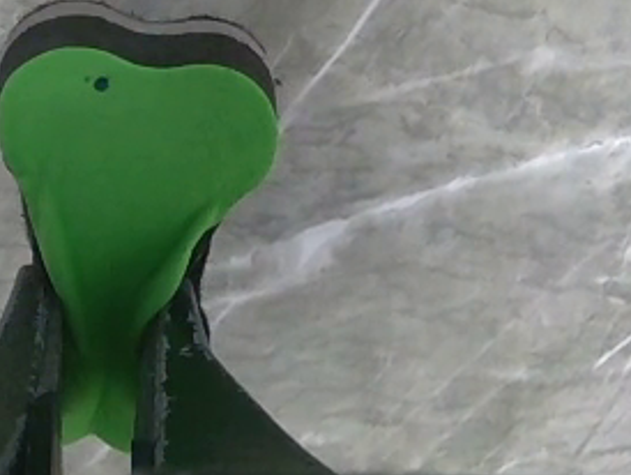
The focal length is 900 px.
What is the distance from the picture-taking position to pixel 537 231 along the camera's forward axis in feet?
0.782

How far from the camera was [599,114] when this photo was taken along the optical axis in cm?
22.6

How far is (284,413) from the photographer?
9.54 inches

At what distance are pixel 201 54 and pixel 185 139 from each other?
0.011 meters

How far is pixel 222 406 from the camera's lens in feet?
0.314

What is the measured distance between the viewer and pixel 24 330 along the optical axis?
0.370 ft

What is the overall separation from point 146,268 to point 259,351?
108 millimetres

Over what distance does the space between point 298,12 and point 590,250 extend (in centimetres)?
10.7

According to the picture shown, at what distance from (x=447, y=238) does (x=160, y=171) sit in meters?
0.125

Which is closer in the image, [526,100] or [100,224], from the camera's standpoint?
[100,224]

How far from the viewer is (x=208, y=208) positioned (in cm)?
12.0

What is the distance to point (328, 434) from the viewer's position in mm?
251

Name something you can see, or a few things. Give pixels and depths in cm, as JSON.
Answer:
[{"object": "black underside", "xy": [157, 47], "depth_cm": 11.4}]

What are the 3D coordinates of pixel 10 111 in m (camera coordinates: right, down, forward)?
(-0.038, -0.016, 0.109)

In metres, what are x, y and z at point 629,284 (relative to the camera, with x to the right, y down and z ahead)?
(0.082, 0.012, 0.258)

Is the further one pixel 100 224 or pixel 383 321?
pixel 383 321

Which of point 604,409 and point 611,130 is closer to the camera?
point 611,130

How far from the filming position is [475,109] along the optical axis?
214 millimetres
